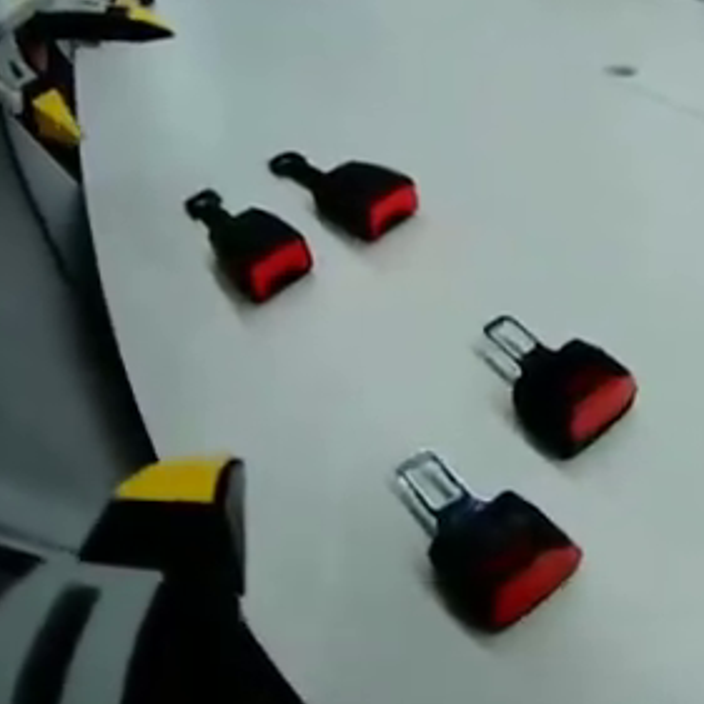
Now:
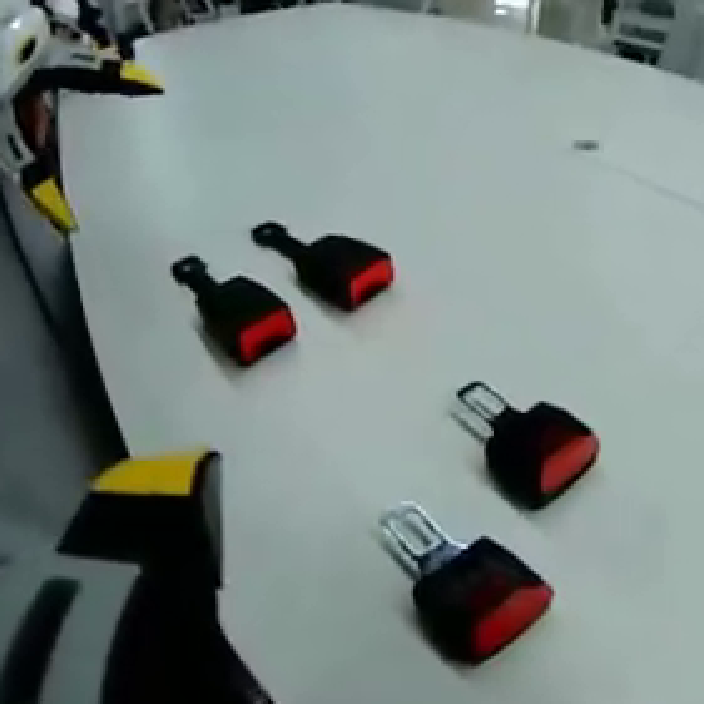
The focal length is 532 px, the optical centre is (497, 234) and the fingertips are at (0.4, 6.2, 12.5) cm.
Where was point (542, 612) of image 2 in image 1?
[569, 575]
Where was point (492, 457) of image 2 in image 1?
[519, 400]
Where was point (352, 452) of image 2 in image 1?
[370, 393]
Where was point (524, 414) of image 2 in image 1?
[556, 353]
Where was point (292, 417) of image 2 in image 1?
[309, 356]
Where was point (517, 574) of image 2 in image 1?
[544, 534]
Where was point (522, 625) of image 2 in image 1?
[547, 589]
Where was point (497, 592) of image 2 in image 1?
[522, 553]
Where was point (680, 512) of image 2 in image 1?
out of view
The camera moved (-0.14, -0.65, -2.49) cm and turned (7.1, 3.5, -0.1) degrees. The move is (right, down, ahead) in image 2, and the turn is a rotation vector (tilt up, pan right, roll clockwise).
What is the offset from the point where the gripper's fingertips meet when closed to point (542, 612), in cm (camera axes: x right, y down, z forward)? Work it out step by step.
Same point in image 1: (569, 575)
Lens distortion: too large to triangulate
Depth by eye ~ 19.6 cm
Right of the camera ~ 2.1 cm
Down from the camera ~ 17.2 cm
Offset = (right, down, depth) - fingertips = (2.1, 17.2, 19.6) - (0.4, 6.2, 12.5) = (1.7, 11.0, 7.1) cm
Between the fingers? no
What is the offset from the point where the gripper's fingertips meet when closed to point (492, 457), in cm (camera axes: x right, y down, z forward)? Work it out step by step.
Same point in image 1: (519, 400)
Lens distortion: too large to triangulate
Depth by eye ~ 27.0 cm
Right of the camera ~ -0.3 cm
Down from the camera ~ 12.1 cm
Offset = (right, down, depth) - fingertips = (-0.3, 12.1, 27.0) - (0.4, 6.2, 12.5) = (-0.7, 5.9, 14.5) cm
Between the fingers? no
